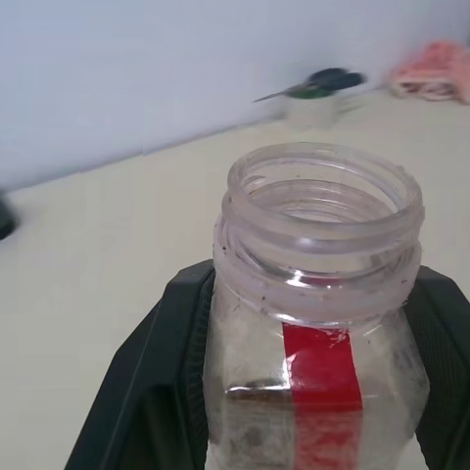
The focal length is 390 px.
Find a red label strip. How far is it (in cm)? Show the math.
Position in the image: (321, 369)
Opposite edges: (293, 399), (359, 393)
Size in pixels = sqrt((359 - 293)^2 + (399 - 393)^2) = 66 px
Actual size: about 1.1 cm
Depth = focal length * actual size / size in pixels = 390 * 1.1 / 66 = 6.5 cm
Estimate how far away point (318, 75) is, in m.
0.610
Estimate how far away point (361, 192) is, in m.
0.081
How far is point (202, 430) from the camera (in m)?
0.068
